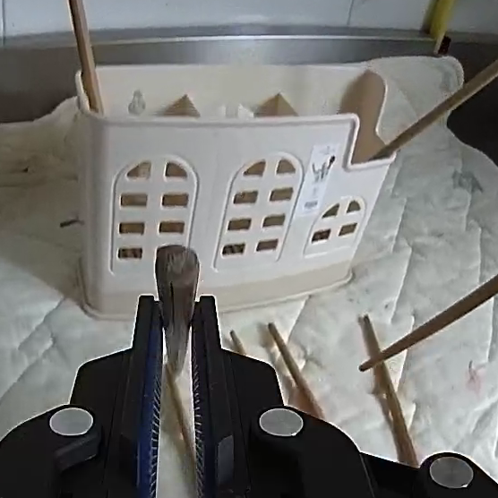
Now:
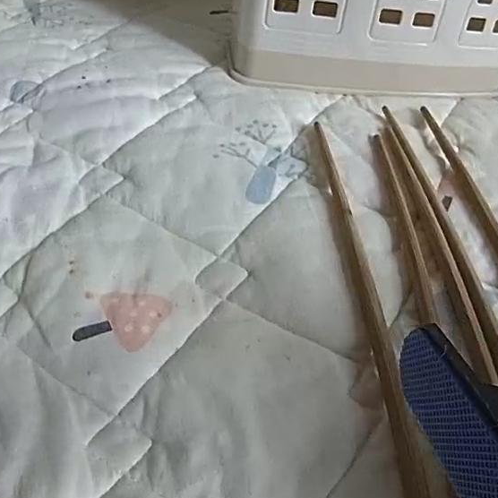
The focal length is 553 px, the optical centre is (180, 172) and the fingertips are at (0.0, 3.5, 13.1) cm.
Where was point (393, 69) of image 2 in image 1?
[240, 288]
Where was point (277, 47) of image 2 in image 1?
[124, 287]
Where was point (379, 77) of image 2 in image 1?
[226, 297]
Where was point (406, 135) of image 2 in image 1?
[253, 357]
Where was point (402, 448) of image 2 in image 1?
out of view
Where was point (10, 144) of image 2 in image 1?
out of view
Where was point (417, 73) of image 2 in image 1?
[264, 286]
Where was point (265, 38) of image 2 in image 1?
[113, 282]
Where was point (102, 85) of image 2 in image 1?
out of view
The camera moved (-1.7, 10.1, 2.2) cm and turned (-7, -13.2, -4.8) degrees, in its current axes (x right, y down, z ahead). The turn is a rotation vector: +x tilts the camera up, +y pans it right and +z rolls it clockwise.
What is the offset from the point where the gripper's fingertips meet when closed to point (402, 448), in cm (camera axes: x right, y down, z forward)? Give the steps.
Match in image 1: out of view, so can't triangulate
Depth by eye ≈ 16.3 cm
Right of the camera ≈ 7.7 cm
Down from the camera ≈ 9.5 cm
Offset = (right, down, depth) - fingertips = (7.7, 9.5, 16.3) - (0.0, 3.5, 13.1) = (7.7, 6.0, 3.2) cm
Between the fingers? no
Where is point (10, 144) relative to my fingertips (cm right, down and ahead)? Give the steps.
Match in image 1: out of view, so can't triangulate
Depth by eye ≈ 27.6 cm
Right of the camera ≈ -8.8 cm
Down from the camera ≈ -1.5 cm
Offset = (right, down, depth) - fingertips = (-8.8, -1.5, 27.6) - (0.0, 3.5, 13.1) = (-8.8, -5.0, 14.5) cm
Between the fingers? no
